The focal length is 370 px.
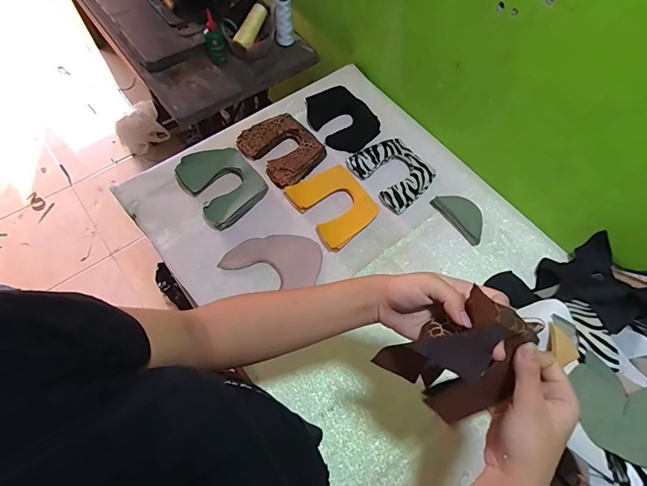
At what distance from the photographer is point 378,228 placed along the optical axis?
729 millimetres

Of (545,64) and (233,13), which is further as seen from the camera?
(233,13)

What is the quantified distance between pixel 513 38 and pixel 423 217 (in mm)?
324

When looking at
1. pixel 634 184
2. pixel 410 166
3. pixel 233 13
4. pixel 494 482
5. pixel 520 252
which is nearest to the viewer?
pixel 494 482

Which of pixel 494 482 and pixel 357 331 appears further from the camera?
pixel 357 331

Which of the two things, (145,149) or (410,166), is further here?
(145,149)

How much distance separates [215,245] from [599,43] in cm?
65.9

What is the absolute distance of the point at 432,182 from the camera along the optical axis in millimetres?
767

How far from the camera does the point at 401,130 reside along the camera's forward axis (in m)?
0.825

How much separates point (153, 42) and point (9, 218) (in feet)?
3.839

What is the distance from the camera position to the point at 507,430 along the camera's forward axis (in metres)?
0.293

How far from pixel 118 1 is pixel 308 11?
0.529 m

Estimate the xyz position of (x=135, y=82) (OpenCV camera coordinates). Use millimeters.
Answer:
(-952, -814, 1899)

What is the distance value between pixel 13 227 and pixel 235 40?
137.4 centimetres

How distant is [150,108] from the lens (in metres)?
1.692

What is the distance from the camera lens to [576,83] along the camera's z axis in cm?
55.1

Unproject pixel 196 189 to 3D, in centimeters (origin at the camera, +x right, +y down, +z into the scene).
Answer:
(-24.3, -10.3, 71.7)

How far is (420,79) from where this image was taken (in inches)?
31.03

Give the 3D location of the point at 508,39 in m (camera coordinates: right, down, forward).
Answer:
(0.289, -0.317, 0.584)

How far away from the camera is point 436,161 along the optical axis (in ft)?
2.634

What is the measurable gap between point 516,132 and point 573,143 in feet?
0.329

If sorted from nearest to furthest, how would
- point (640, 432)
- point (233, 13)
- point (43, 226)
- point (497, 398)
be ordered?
point (497, 398) → point (640, 432) → point (233, 13) → point (43, 226)

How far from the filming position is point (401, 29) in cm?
77.1
